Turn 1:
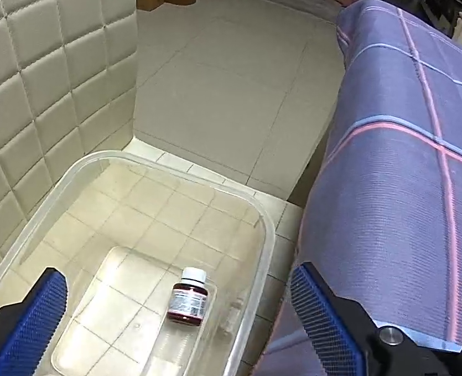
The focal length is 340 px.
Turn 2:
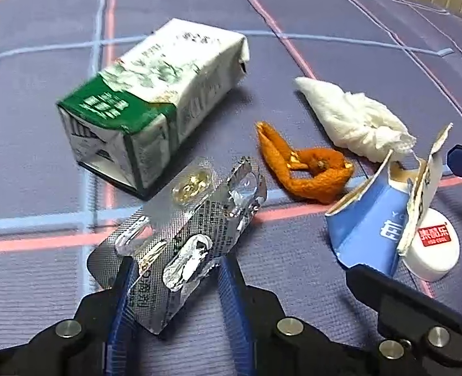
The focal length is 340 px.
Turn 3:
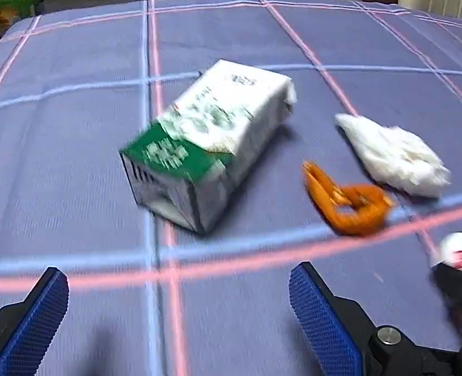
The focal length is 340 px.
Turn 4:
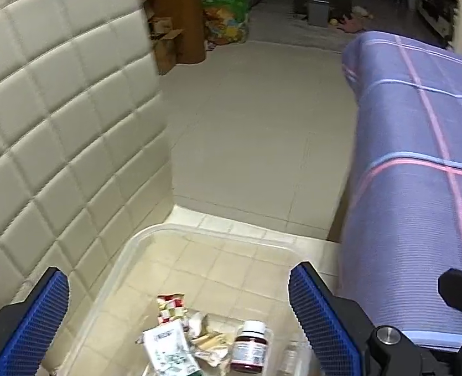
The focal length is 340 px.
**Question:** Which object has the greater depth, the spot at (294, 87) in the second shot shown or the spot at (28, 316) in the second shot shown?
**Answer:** the spot at (294, 87) in the second shot shown

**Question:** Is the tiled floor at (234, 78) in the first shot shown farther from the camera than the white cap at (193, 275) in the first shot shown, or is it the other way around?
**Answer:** the tiled floor

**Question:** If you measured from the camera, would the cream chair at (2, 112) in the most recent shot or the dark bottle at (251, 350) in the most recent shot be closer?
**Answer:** the cream chair

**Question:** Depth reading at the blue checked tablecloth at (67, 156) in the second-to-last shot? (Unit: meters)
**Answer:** about 0.205 meters

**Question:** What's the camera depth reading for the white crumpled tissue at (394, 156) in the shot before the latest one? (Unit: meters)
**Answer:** about 0.188 meters

